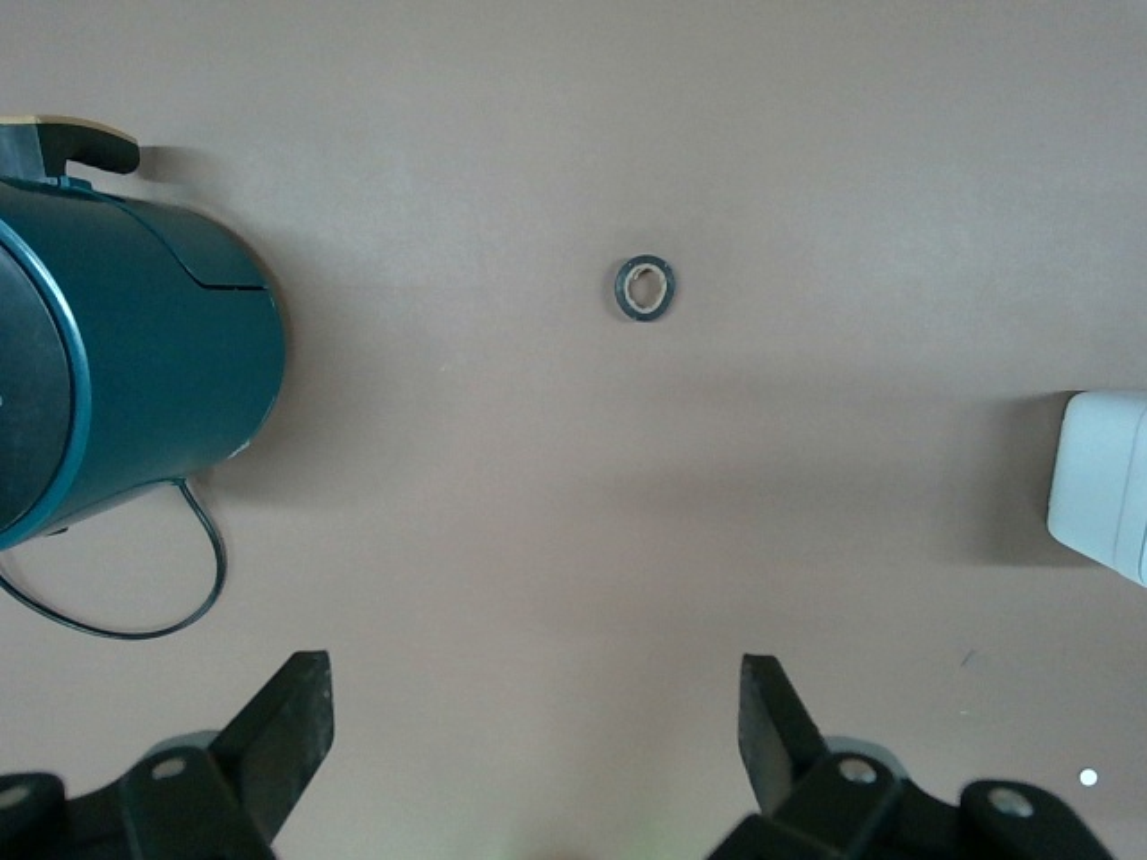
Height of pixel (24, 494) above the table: 24.4 centimeters
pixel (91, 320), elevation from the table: 22.8 centimeters
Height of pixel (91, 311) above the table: 22.5 centimeters
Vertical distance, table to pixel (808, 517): 0.0 centimeters
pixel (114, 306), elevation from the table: 20.6 centimeters
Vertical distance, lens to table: 61.3 centimeters
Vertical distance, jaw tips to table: 46.2 centimeters
